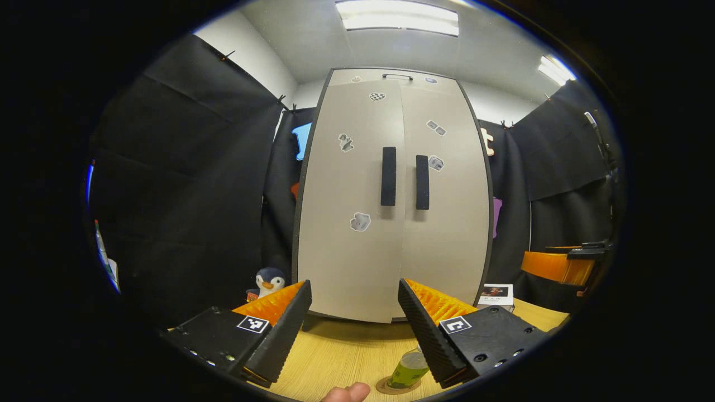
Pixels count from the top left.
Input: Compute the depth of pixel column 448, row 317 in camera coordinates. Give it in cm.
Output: From where the picture was taken, pixel column 448, row 317 is about 8.1 cm away.
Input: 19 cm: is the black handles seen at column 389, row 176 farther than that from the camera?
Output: yes
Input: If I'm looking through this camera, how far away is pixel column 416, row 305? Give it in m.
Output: The distance between the lens and pixel column 416, row 305 is 0.104 m.
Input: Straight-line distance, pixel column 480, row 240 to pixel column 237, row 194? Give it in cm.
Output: Straight-line distance, pixel column 480, row 240 to pixel column 237, row 194: 114.2 cm.
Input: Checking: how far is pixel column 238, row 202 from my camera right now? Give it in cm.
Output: The camera is separated from pixel column 238, row 202 by 87.7 cm.
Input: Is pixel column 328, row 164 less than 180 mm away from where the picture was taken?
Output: no
